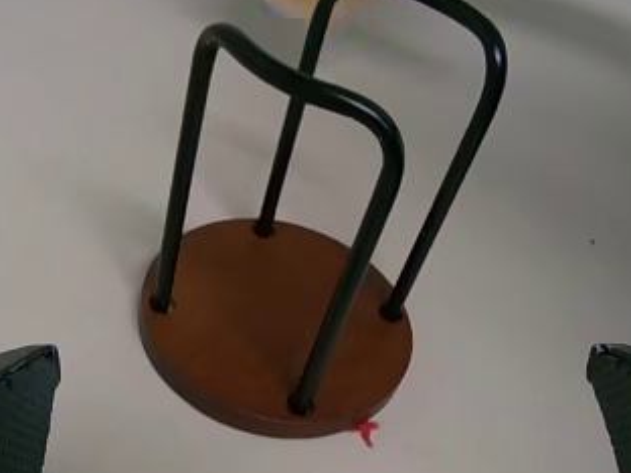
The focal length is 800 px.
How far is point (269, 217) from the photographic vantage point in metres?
0.310

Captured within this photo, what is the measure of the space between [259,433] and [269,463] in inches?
0.43

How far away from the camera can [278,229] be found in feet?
1.059

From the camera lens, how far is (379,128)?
18.9 centimetres

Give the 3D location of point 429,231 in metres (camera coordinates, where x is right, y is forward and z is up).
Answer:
(0.038, 0.273, 0.001)

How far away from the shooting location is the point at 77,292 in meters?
0.284

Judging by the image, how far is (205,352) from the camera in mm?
267

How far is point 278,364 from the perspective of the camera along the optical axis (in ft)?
0.889

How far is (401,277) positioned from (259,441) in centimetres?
7.8

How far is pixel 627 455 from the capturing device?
9.6 centimetres

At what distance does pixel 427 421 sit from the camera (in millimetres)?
281

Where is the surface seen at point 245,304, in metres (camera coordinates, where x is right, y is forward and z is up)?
(-0.026, 0.289, -0.025)

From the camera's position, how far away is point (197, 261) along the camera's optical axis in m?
0.299

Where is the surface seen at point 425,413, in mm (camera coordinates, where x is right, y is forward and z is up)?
(39, 283, -63)
